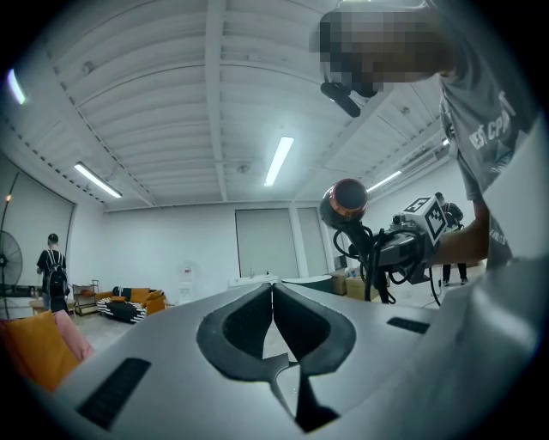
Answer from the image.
Operator: What's the camera's distance to point [158, 168] (m)?
Robot: 1.78
Operator: Which is the closer of the two, point [203, 224] or point [329, 146]?
Robot: point [329, 146]
Operator: please estimate depth for point [316, 263]
Report lengths in m.
Robot: 3.57
